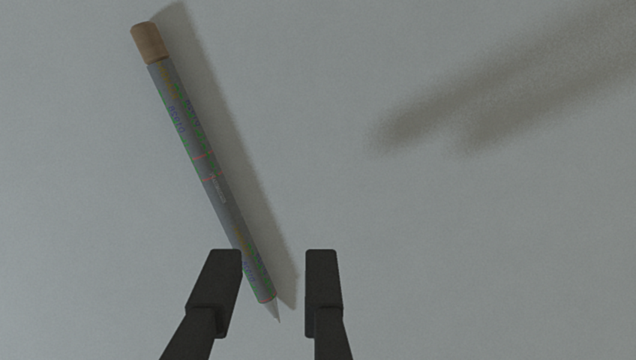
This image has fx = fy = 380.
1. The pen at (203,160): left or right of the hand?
left
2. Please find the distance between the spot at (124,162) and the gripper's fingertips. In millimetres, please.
72
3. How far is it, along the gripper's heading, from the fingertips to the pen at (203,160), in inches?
1.1
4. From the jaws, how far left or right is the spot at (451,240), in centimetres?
right 6.9
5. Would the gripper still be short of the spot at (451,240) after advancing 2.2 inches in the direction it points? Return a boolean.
false
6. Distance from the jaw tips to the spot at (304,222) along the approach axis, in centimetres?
3.6
